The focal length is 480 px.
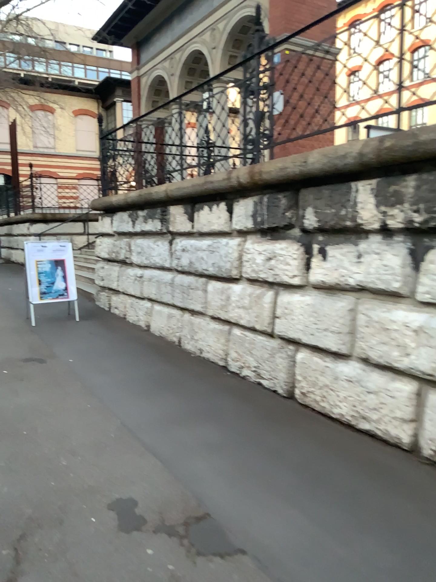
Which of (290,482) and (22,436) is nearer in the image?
(290,482)

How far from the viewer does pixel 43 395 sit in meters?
4.00

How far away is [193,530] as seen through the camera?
2316 millimetres

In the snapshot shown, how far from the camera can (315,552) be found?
2.14 meters

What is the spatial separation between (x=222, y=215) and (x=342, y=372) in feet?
6.90

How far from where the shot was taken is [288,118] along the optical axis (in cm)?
416

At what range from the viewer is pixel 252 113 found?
4.41 m

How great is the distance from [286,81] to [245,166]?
2.58 ft

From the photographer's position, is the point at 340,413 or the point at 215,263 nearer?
the point at 340,413

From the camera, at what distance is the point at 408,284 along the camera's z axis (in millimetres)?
3023

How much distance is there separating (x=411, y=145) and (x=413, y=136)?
5cm

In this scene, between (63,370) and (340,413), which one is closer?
(340,413)

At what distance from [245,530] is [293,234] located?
231 centimetres

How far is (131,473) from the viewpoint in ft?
9.27

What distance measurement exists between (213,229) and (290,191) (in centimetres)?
120

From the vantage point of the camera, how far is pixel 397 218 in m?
3.05

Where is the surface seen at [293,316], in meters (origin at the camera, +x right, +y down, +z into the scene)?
(0.61, 0.25, 3.88)

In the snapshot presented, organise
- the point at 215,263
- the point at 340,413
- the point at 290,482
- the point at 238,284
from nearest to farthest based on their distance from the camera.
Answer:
the point at 290,482, the point at 340,413, the point at 238,284, the point at 215,263

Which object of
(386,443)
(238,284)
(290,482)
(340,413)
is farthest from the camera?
(238,284)

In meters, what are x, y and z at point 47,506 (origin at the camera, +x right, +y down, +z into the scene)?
(-0.87, 1.15, 2.49)

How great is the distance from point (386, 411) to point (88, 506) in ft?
6.19

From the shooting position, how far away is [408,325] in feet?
9.73

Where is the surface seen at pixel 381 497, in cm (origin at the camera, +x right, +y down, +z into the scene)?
(87, 112, 254)
